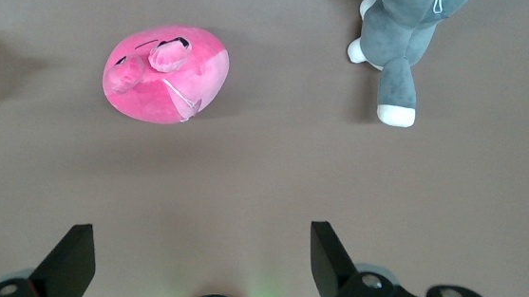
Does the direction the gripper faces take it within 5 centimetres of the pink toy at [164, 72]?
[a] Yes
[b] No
[b]
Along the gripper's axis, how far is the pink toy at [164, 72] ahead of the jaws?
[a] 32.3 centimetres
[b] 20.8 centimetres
[a]
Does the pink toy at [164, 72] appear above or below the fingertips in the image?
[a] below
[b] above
[b]
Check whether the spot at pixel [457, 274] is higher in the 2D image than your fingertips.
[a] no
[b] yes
[a]
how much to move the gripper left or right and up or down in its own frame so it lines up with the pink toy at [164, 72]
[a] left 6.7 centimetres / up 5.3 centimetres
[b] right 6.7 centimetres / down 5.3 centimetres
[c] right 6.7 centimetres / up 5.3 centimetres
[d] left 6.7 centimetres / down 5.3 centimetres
[a]
